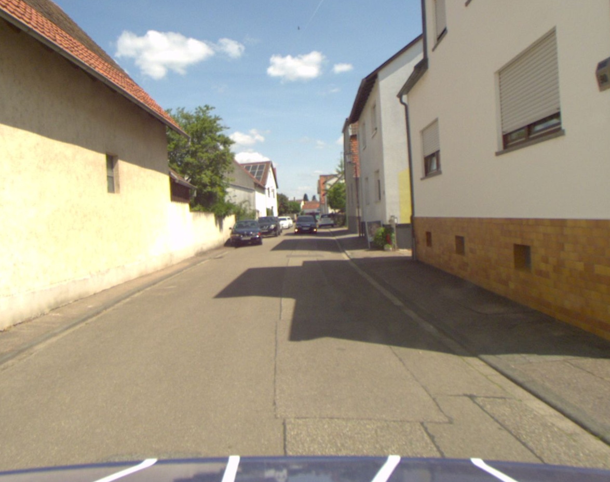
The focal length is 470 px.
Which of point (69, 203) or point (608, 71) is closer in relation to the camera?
point (608, 71)

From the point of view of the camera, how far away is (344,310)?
836 cm

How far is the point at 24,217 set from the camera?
734 centimetres

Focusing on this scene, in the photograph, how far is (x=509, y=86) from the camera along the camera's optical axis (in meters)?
7.67

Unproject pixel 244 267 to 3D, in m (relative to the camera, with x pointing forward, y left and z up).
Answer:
(15.58, 2.15, -0.86)

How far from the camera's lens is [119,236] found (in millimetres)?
11303

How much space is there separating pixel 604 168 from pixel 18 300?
318 inches

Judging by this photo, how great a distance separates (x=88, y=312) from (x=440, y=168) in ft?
28.5

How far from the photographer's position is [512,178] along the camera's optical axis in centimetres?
768

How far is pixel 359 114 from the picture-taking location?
2550cm

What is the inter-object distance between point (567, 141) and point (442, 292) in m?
4.22

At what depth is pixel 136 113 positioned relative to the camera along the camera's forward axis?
12914 millimetres

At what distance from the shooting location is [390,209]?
19.4 metres

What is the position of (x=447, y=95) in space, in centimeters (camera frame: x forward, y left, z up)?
(1064, -295, 315)

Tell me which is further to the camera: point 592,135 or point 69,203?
point 69,203

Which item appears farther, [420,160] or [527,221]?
[420,160]

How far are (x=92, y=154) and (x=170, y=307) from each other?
3964 millimetres

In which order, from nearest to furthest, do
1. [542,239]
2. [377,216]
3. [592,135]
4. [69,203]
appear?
[592,135]
[542,239]
[69,203]
[377,216]

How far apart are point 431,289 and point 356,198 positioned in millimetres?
23512

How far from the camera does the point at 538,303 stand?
22.9 ft

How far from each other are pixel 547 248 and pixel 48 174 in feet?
26.5

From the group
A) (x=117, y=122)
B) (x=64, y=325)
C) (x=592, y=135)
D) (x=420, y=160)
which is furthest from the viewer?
(x=420, y=160)

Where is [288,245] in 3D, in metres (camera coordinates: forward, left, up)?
(23.92, 1.02, -0.24)
